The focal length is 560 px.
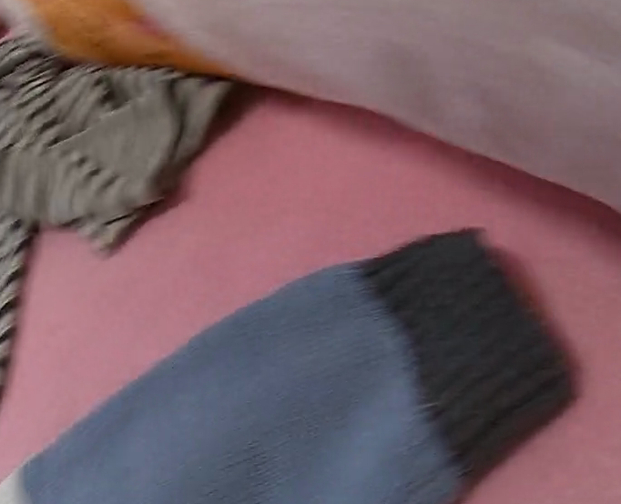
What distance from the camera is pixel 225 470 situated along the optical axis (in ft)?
0.573

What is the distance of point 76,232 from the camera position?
324 mm

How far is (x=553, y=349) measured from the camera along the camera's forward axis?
0.156m

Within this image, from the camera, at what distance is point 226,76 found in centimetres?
31.8

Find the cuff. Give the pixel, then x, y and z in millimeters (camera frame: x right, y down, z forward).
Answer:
(468, 333), at (49, 25, 168)

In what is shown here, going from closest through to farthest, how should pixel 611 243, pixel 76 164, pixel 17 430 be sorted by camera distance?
pixel 611 243 → pixel 17 430 → pixel 76 164

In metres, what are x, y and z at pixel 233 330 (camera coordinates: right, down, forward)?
(-0.029, 0.028, 0.206)

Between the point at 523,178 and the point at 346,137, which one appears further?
the point at 346,137

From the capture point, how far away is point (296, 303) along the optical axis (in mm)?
202

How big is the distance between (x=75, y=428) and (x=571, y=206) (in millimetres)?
220

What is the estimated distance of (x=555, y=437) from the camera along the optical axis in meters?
0.151

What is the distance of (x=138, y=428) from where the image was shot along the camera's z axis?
197 mm

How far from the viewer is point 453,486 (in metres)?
0.147

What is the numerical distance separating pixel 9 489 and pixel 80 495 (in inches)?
2.07

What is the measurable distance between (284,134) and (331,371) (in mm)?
154

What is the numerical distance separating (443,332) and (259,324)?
6.8 cm

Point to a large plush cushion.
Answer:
(604, 86)

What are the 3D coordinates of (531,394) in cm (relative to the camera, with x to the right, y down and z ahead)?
(6.5, 4.1, 15.3)

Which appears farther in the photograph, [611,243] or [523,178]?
[523,178]
